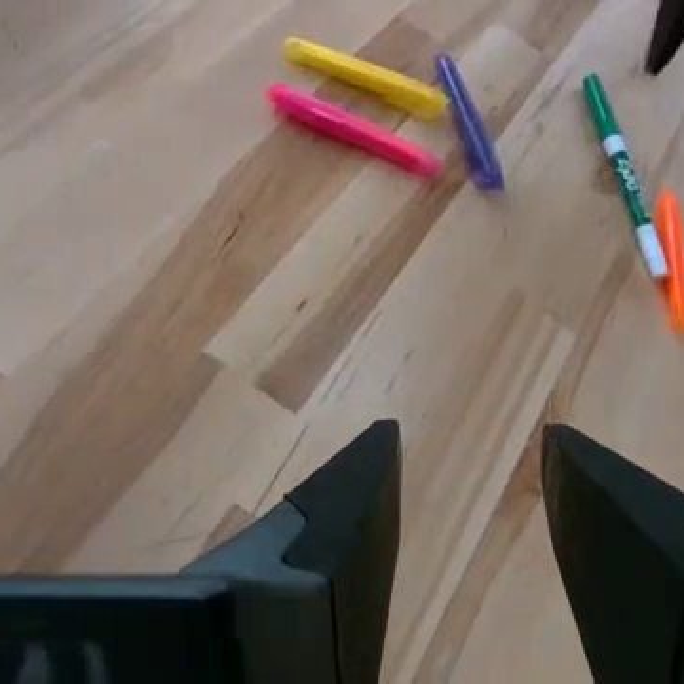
Is the yellow marker @ (407, 94) down or up from the orange marker @ (677, 285) as it appears in the image?
Up
Would reaching the pink marker @ (310, 111) require the gripper fingertips to move farther than 56 cm in a straight line?
No
Looking at this image, is the orange marker @ (677, 285) placed to the right or the left of the yellow marker @ (407, 94)?
Right
